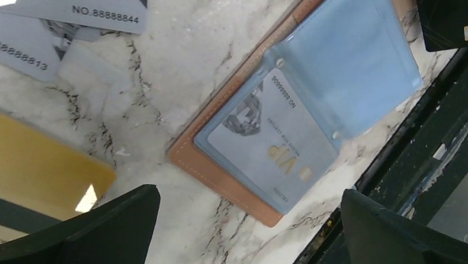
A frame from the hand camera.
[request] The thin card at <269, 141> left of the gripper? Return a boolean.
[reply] false
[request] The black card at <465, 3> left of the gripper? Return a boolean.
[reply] false
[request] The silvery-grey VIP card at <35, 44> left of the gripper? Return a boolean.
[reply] true
